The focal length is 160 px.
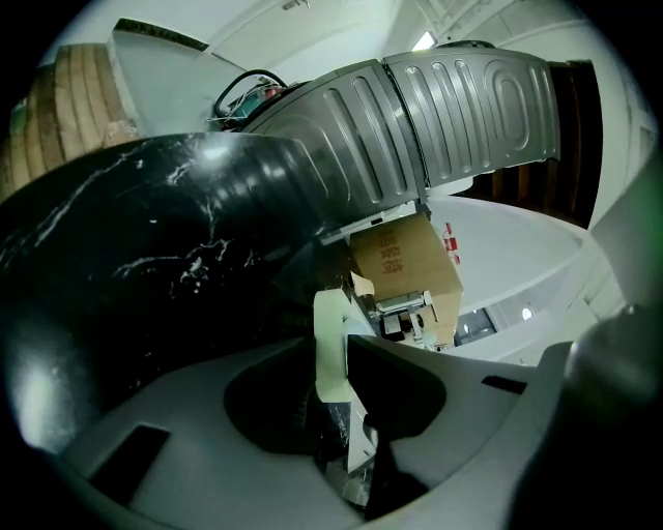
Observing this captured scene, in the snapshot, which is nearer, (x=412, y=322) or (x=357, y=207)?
(x=412, y=322)

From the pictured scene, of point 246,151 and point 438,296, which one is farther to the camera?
point 438,296

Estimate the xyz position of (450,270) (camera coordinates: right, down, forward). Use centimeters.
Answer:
(44.2, 3.3, 50.8)

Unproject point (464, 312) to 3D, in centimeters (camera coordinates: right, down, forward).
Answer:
(93.8, 35.7, 89.2)

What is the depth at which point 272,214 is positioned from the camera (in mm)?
136

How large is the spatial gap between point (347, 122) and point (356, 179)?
0.645 ft

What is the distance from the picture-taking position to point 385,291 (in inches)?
23.15

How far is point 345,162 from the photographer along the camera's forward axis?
48.9cm

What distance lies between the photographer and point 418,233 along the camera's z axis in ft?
2.363

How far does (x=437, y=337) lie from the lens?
26.93 inches

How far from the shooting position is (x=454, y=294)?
0.462m

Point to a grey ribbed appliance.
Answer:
[447,113]

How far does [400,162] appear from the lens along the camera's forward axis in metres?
0.467

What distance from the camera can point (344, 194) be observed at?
0.562 m

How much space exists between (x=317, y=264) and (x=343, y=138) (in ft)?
1.586

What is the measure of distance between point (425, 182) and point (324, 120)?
41.9 centimetres

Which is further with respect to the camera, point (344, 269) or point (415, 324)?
point (415, 324)

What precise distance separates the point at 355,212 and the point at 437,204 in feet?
6.711
